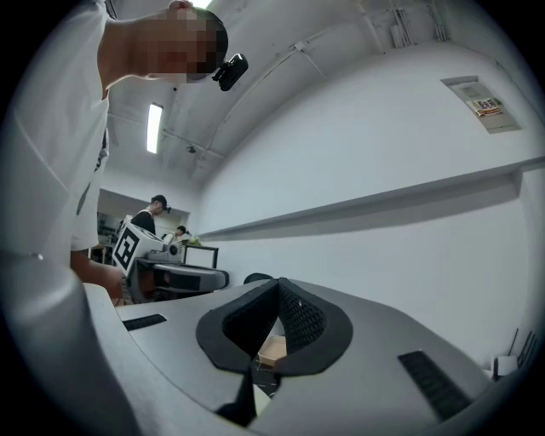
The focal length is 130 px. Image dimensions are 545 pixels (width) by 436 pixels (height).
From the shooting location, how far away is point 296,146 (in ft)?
3.423

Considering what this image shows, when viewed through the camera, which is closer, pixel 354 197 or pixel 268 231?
pixel 354 197

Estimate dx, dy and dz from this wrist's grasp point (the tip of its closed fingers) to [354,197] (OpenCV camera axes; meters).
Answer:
(0.428, -0.154, 0.528)

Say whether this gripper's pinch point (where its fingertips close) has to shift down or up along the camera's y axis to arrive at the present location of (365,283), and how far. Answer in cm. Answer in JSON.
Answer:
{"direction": "down", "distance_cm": 33.8}

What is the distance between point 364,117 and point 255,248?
4.940 ft

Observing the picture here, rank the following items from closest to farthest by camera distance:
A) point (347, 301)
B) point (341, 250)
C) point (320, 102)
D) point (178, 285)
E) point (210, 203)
point (347, 301) → point (178, 285) → point (341, 250) → point (320, 102) → point (210, 203)

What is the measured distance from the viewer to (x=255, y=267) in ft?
4.285

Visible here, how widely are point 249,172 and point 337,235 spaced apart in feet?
4.136

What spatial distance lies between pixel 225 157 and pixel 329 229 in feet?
8.463

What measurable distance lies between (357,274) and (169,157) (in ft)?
13.470

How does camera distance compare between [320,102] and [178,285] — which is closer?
[178,285]

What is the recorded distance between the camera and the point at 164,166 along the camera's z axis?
2755mm

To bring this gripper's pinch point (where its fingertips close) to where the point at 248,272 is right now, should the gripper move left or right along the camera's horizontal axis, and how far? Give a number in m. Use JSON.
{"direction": "left", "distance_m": 0.324}

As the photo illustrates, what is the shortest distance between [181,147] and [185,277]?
3406mm

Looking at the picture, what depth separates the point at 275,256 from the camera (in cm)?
114.7

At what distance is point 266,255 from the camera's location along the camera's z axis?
1.228m

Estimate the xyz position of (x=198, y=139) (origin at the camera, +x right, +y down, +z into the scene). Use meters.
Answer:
(-1.618, -1.598, 2.174)

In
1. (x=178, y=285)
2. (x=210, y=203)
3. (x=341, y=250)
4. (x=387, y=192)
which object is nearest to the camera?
(x=178, y=285)

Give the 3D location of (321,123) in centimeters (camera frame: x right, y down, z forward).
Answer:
(36.6, -77.8, 89.8)

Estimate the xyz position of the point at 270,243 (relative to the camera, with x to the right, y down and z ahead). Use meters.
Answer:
(-0.067, 0.266, 1.225)

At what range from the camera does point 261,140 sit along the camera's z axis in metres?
1.519

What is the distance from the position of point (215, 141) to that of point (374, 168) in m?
2.523

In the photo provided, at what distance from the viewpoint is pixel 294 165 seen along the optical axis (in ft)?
3.331

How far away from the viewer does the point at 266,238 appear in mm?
1277

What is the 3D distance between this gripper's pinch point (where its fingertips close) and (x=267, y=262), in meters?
1.161

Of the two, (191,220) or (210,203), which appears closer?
(210,203)

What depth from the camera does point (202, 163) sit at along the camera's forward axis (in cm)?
265.8
